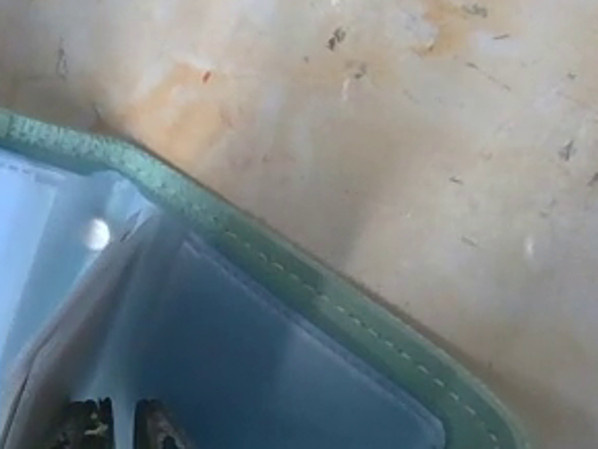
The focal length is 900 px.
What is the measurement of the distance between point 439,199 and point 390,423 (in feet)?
0.102

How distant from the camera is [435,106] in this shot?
125mm

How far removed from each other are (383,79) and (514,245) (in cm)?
2.9

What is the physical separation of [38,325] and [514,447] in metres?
0.076

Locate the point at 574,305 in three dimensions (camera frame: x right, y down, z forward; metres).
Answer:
(0.033, 0.010, 0.118)

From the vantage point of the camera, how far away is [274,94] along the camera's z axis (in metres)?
0.137

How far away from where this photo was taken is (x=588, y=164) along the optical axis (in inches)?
4.58

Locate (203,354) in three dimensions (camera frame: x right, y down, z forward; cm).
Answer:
(-1.5, 2.0, 13.8)

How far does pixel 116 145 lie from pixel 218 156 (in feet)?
0.056

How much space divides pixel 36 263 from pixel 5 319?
1.1 centimetres

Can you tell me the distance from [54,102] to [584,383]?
9.9 centimetres

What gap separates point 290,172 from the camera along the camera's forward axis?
0.137 m

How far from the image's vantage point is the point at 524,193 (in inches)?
4.73

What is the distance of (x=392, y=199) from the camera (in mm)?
129

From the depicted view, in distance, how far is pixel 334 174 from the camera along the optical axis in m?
0.133

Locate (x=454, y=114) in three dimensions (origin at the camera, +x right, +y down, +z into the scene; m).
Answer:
(0.020, -0.014, 0.124)

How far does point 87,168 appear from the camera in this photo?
0.142 meters

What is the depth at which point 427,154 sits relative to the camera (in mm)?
126
